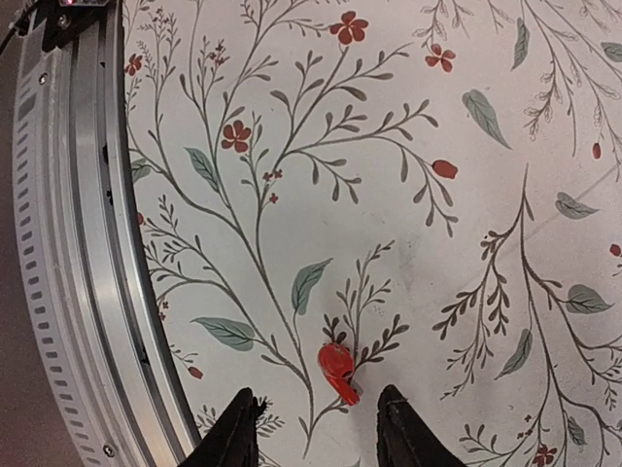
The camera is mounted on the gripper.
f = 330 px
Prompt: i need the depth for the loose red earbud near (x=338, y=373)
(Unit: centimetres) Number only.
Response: 13.6

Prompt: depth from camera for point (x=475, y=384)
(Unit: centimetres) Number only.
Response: 12.9

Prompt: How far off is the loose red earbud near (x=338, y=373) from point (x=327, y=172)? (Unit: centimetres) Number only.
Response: 8.8

